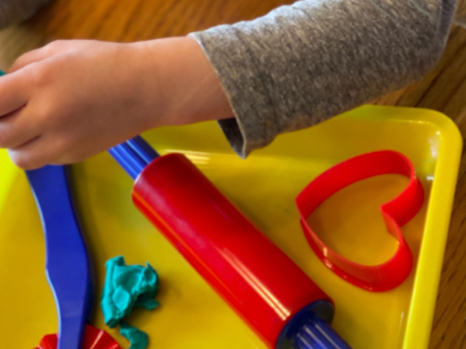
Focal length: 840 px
What's the as-the-crow-flies distance from the blue handle at (64, 266) to the lump of teal playdough at (129, 297)? Report lengths in cm.

Roughly 4.2 centimetres.

Estimate depth: the lump of teal playdough at (129, 297). Report lengths in cm.

Roughly 43.4 centimetres.

Does the red heart cookie cutter at (388, 212) stretch wider than 3.8 centimetres? True or false?

True.

